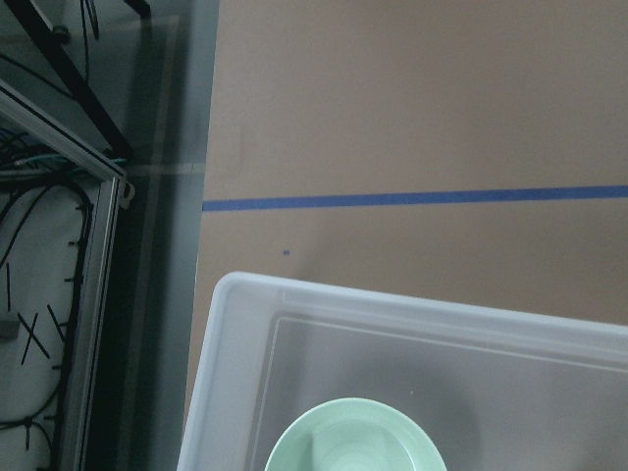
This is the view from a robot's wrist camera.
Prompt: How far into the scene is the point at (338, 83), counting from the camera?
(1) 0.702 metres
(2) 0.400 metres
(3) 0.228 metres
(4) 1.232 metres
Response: 2

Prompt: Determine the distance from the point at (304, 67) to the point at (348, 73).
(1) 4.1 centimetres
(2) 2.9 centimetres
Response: 1

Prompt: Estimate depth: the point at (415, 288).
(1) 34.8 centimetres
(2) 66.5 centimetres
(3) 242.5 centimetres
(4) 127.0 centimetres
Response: 1

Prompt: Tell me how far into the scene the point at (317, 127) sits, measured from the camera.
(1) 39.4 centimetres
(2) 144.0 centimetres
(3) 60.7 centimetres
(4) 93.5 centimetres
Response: 1

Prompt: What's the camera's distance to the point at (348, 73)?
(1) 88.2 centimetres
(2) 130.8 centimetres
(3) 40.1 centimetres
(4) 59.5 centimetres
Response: 3

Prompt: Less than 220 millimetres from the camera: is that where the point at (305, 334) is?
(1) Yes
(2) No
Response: 2

